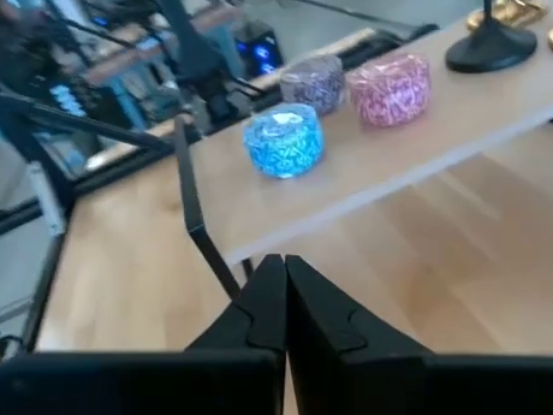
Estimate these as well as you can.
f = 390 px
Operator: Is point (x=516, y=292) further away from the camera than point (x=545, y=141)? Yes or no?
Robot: no
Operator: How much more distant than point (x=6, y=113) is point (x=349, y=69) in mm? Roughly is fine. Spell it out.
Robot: one hundred twenty-nine millimetres
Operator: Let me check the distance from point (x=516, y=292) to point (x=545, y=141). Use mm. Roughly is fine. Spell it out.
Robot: two hundred twenty millimetres
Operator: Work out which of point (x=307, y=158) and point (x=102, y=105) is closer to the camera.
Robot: point (x=307, y=158)
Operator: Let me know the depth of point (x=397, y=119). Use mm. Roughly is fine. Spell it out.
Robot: three hundred twelve millimetres
